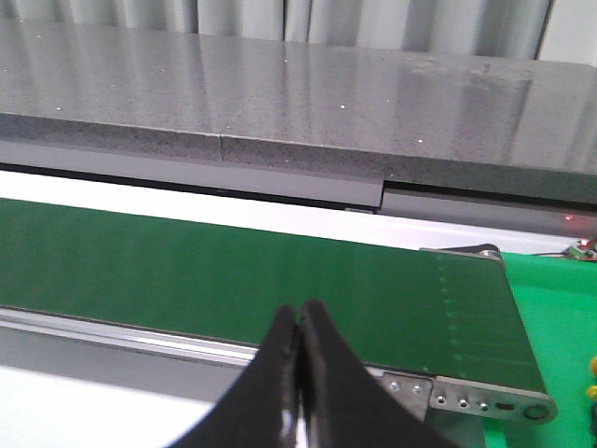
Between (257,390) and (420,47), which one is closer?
(257,390)

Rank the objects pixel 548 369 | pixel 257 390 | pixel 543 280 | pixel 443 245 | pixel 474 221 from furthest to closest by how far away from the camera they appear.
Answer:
1. pixel 474 221
2. pixel 443 245
3. pixel 543 280
4. pixel 548 369
5. pixel 257 390

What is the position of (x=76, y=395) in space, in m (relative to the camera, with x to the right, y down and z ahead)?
(-0.177, 0.147, 0.375)

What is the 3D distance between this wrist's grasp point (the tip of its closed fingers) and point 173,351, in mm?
260

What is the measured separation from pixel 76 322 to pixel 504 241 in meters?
0.495

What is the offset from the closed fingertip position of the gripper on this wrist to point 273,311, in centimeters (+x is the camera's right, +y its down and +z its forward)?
(-2.0, 4.6, 25.0)

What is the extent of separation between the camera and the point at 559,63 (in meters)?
1.051

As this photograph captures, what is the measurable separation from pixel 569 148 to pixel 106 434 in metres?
0.619

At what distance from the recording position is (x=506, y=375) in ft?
1.054

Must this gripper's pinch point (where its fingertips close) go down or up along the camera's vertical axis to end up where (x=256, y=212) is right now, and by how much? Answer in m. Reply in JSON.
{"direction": "up", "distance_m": 0.033}

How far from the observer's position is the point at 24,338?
423mm

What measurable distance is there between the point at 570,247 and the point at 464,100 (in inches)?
12.79

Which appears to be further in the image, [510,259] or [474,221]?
[474,221]

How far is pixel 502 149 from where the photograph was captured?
0.601 m

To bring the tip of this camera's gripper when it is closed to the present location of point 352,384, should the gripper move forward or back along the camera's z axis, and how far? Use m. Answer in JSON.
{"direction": "back", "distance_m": 0.040}

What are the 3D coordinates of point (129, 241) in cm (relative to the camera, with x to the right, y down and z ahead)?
(-15.8, 2.7, 43.7)

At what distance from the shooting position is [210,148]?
616 mm

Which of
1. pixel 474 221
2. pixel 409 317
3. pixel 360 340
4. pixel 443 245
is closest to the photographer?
pixel 360 340

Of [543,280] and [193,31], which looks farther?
[193,31]

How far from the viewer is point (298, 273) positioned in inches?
15.99

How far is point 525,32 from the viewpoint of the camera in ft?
3.518

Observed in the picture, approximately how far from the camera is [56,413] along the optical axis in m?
0.360

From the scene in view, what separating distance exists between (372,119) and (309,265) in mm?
336

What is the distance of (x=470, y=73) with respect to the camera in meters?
0.937

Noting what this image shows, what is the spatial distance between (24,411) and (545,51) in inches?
46.88

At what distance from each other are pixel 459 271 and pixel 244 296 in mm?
195

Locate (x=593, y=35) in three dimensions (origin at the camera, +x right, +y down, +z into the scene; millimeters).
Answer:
(665, -397, 1031)
